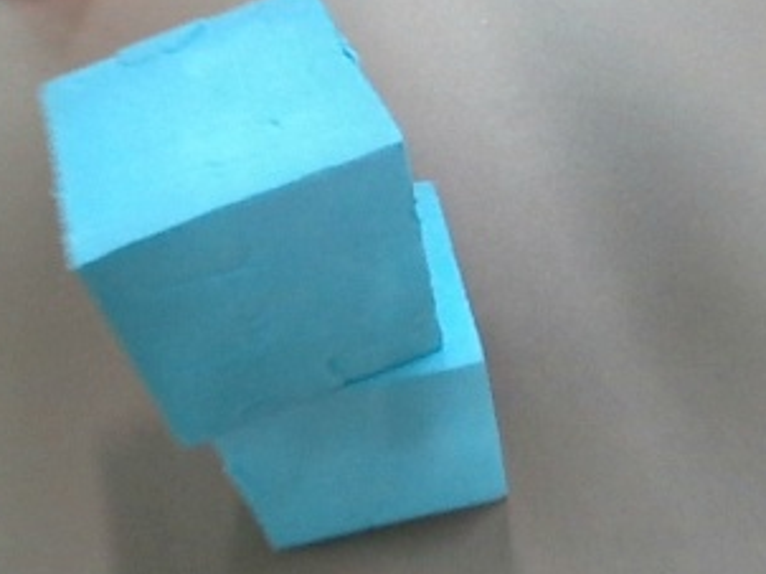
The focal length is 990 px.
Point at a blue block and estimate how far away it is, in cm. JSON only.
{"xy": [232, 171], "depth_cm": 17.6}
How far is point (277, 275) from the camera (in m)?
0.185
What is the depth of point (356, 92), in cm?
18.1
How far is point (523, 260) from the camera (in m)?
0.301
